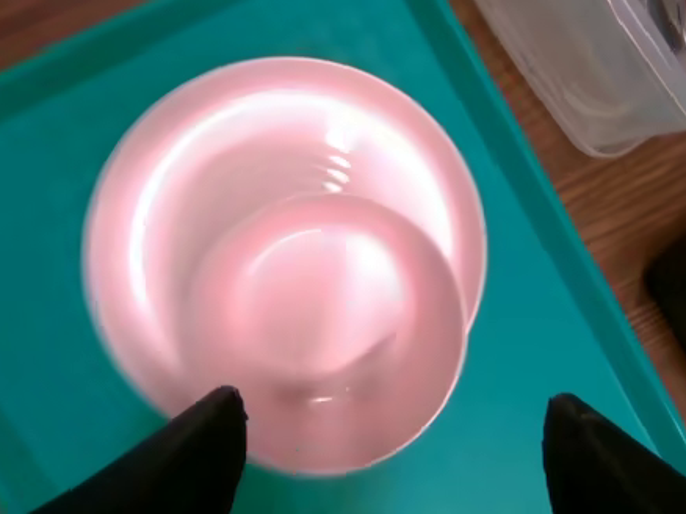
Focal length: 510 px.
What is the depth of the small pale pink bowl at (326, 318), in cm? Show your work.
True size ≈ 18.4 cm
Opposite edges: (108, 160), (463, 346)
Size in pixels = √((463 − 108)² + (346 − 160)²) = 401 px
Distance from the camera = focal length × true size ÷ size in pixels = 510 × 18.4 ÷ 401 = 23.4 cm
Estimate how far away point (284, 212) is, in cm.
25.7
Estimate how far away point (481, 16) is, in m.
0.286
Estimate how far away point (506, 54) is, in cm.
28.8
